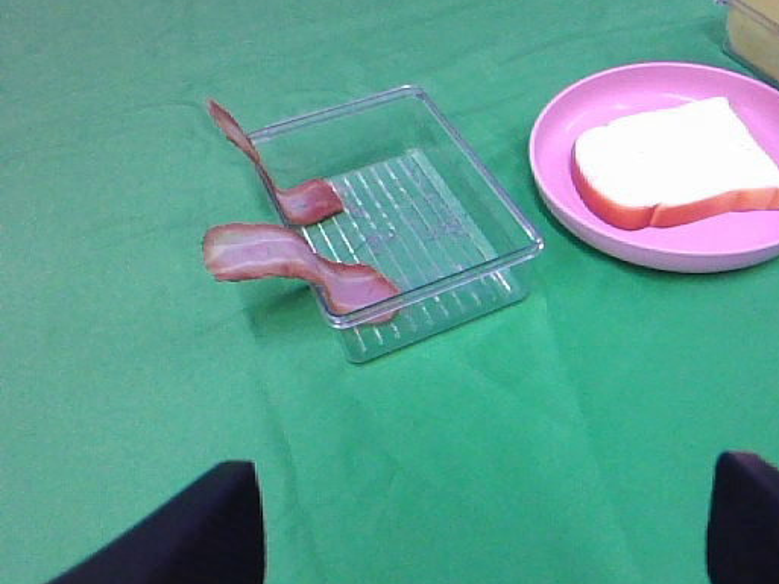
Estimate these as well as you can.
<question>Moving the bacon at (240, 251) away from the photo's centre by pushing: which side is the pusher on, right or left?</question>
<answer>right</answer>
<question>Sideways bump of the bacon with the gripper: leading edge is left or right, camera view?</question>
<answer>left</answer>
